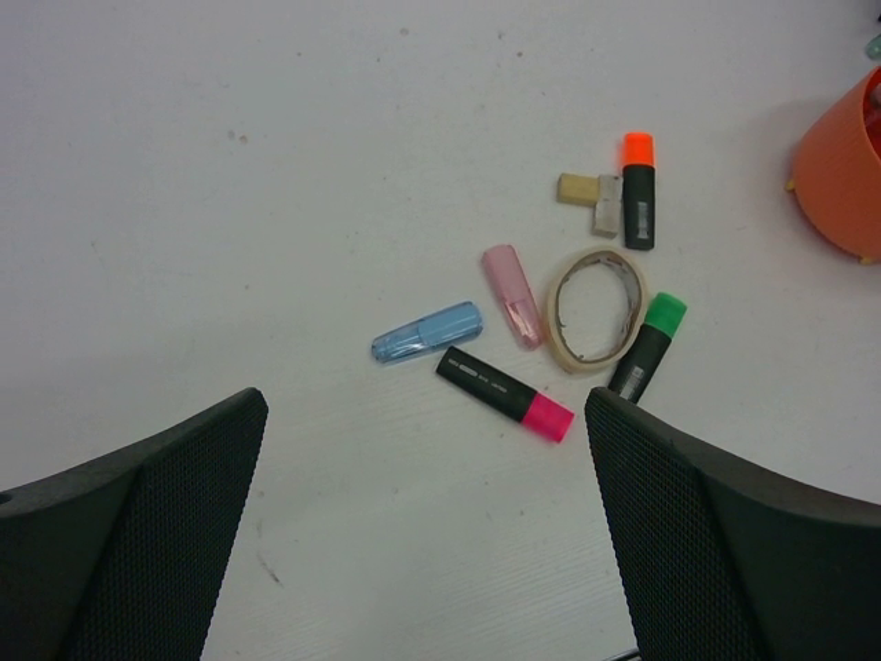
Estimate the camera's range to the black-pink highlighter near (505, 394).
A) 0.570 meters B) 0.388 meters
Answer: B
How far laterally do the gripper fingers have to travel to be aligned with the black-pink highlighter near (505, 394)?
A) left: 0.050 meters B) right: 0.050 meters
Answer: B
